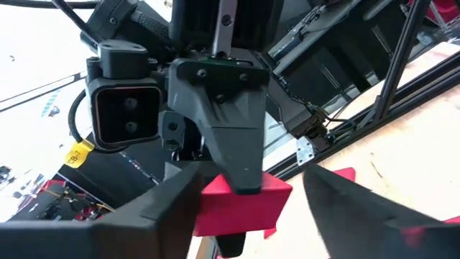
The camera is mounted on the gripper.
1. How big is the gap between the gripper tips and the red block at pixel (233, 213)? Round it.
2 centimetres
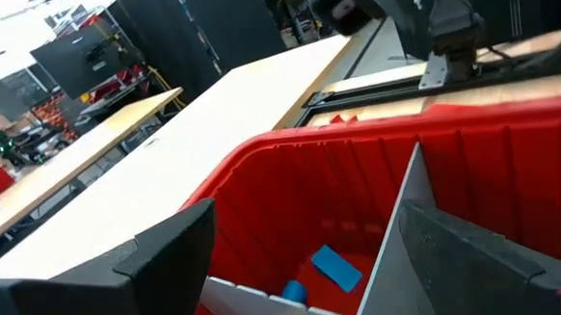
2. How big is the gap between the gripper tips and the grey divider at pixel (396, 305)? Round it.
15 centimetres
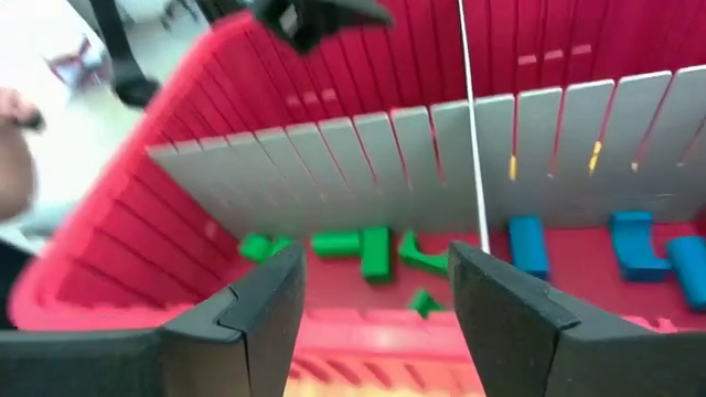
3. How big is the gap between the gripper tips and the long green block at pixel (376, 263)? Round it.
27 centimetres
